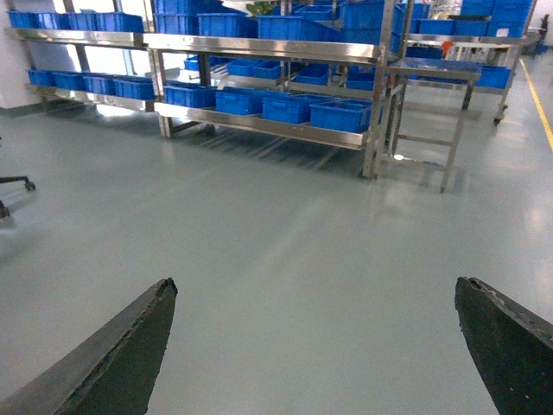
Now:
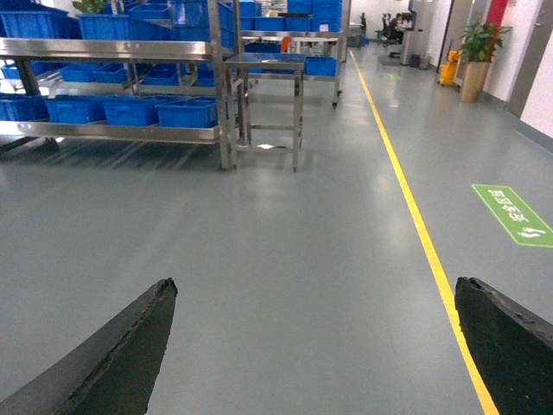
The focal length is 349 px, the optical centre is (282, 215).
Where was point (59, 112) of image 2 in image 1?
[224, 103]
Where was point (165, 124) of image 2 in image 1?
[315, 124]
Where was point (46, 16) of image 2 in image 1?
[232, 17]
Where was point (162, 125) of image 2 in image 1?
[312, 125]
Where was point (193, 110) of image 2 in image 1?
[346, 113]
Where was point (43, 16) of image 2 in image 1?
[230, 17]
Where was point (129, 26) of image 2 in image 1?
[301, 27]
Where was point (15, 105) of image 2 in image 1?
[193, 94]
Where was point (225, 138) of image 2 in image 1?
[372, 146]
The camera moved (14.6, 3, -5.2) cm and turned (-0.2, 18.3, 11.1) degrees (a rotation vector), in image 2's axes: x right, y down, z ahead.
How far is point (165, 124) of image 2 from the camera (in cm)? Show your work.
In image 1: (315, 124)
Lens distortion: small
Without the rotation = (315, 124) rotated by (0.2, -18.3, -11.1) degrees = (184, 126)
Disparity in x = 184 - 165 = 19 px
Pixels from centre = 184 - 282 = -98 px
Depth = (focal length * move right - pixels from centre * move ahead) / disparity = (349 * 14.6 - (-98) * (-5.2)) / 19 = (5095.4 - 509.6) / 19 = 4585.8 / 19 = 241.4 cm
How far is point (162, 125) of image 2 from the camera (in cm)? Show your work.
In image 1: (312, 125)
Lens distortion: small
Without the rotation = (312, 125) rotated by (0.2, -18.3, -11.1) degrees = (181, 128)
Disparity in x = 181 - 162 = 19 px
Pixels from centre = 181 - 282 = -101 px
Depth = (focal length * move right - pixels from centre * move ahead) / disparity = (349 * 14.6 - (-101) * (-5.2)) / 19 = (5095.4 - 525.2) / 19 = 4570.2 / 19 = 240.5 cm
